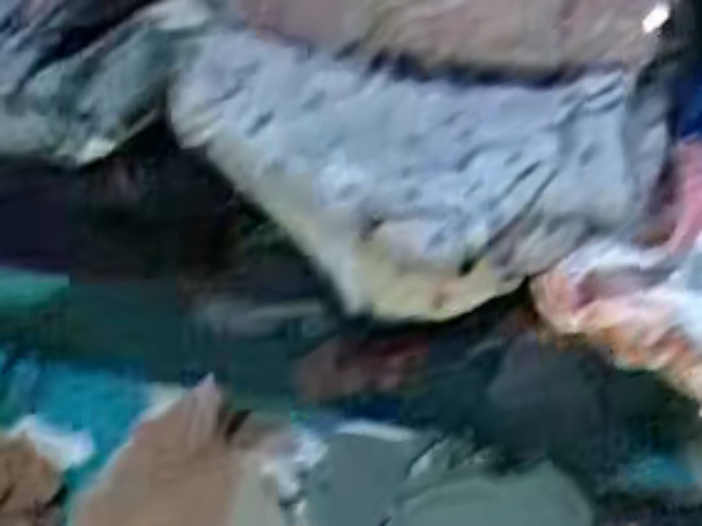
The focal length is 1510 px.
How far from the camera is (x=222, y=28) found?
2.074 feet

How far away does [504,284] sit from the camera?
2.185ft

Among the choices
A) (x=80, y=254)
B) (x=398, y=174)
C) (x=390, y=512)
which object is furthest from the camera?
(x=390, y=512)

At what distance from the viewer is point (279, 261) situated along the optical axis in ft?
2.390

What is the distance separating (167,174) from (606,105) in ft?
0.660

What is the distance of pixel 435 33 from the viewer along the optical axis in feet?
1.941

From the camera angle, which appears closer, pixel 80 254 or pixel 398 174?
pixel 398 174

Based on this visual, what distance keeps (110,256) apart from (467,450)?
0.319m

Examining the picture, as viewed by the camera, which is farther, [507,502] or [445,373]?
[445,373]

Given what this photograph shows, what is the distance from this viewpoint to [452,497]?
3.037ft

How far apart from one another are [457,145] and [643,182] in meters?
0.082

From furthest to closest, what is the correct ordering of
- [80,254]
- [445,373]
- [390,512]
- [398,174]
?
[445,373] > [390,512] > [80,254] > [398,174]

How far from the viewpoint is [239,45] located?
63.7 centimetres

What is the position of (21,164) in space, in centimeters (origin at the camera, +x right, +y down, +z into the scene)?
(-15.1, -4.5, 69.4)

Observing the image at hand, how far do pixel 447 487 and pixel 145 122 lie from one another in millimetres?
359

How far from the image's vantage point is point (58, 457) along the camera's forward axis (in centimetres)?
104.4

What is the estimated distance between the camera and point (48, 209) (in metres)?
0.700

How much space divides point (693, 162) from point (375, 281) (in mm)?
146

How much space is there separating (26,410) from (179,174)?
15.72 inches

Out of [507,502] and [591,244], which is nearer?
[591,244]

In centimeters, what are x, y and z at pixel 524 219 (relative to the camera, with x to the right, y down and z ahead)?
(7.3, -1.8, 63.4)

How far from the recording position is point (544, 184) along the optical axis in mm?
621

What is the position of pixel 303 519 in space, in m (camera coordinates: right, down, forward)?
(-0.029, 0.158, 0.920)
